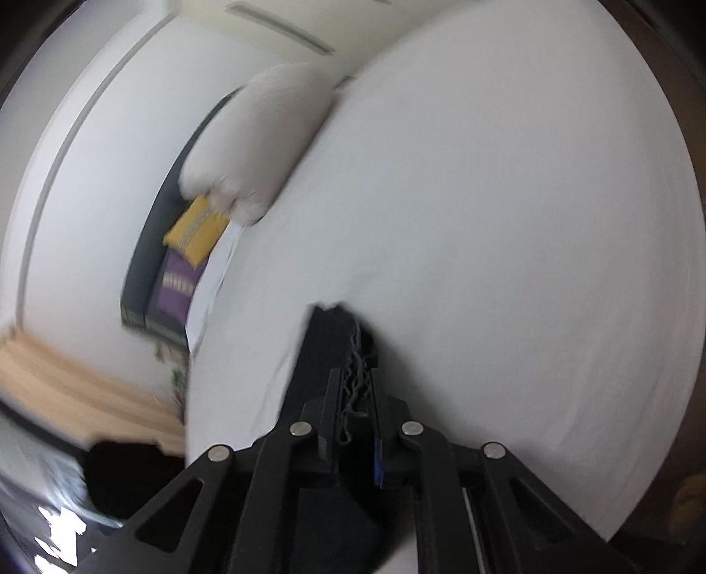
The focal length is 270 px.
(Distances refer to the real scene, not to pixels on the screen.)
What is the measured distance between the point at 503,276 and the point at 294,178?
2.637 feet

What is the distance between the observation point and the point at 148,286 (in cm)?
156.0

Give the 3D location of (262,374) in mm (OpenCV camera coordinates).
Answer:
(-139, 101, 386)

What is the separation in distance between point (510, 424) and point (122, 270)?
7.554 feet

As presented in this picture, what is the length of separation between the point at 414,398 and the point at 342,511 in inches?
3.24

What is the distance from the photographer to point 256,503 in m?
0.048

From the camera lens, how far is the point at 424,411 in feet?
0.487

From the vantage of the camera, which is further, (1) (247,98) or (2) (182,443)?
(2) (182,443)

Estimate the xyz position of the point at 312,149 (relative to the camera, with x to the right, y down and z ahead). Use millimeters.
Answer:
(-135, -509, 767)

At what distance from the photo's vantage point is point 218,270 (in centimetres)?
140.3

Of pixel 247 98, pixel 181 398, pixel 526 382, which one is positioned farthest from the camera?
pixel 181 398

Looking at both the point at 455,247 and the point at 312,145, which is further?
the point at 312,145

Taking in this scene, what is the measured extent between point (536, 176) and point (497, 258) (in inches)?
2.69

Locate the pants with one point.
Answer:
(335, 335)

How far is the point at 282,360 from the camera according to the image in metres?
0.340

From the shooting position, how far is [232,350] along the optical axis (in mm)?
608

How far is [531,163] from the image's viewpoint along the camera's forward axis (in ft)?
0.465

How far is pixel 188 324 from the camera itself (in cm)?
143.4
